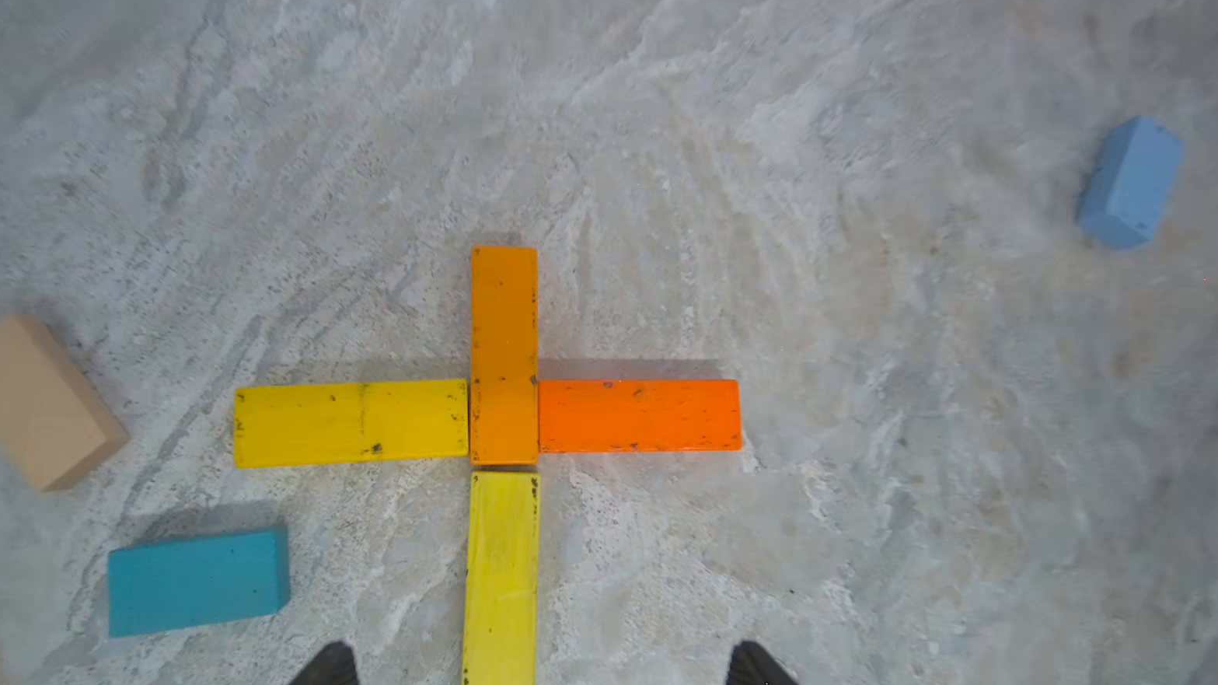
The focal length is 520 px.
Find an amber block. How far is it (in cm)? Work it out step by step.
Pixel: (503, 354)
Edge pixels: (505, 247), (505, 466)
Apparent size = 466 - 247 = 219 px
Real size ≈ 8.5 cm
Distance = focal length · real size / apparent size = 520 · 8.5 / 219 = 20.2 cm
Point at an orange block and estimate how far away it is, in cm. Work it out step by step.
Pixel: (640, 415)
Edge pixels: (539, 417), (741, 416)
Apparent size = √((741 - 539)² + (417 - 416)²) = 202 px
Real size ≈ 8.7 cm
Distance = focal length · real size / apparent size = 520 · 8.7 / 202 = 22.4 cm
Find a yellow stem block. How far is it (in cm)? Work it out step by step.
Pixel: (498, 593)
Edge pixels: (466, 597), (537, 599)
Apparent size = √((537 - 466)² + (599 - 597)²) = 71 px
Real size ≈ 2.8 cm
Distance = focal length · real size / apparent size = 520 · 2.8 / 71 = 20.5 cm
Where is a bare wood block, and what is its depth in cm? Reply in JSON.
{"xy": [36, 400], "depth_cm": 19.4}
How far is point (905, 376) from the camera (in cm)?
25.3
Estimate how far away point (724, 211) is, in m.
0.252
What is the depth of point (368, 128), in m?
0.235
